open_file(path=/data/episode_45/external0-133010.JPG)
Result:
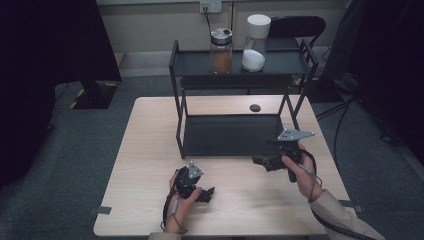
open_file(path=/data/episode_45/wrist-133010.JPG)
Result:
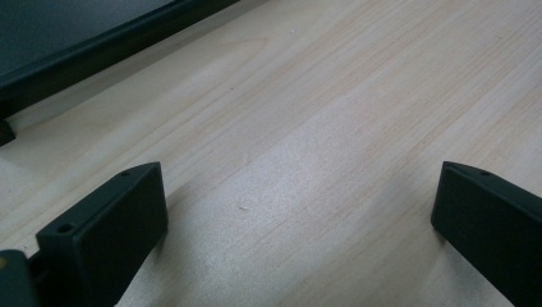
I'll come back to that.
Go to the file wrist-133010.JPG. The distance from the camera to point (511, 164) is 0.12 metres.
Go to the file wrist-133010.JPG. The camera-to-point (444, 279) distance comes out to 0.10 metres.
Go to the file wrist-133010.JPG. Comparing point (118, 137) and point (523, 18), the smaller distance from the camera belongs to point (118, 137).
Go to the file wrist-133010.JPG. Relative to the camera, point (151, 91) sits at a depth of 0.14 metres.
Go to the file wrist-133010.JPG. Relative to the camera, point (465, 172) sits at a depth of 0.08 metres.
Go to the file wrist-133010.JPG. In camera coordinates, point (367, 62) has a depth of 0.15 metres.
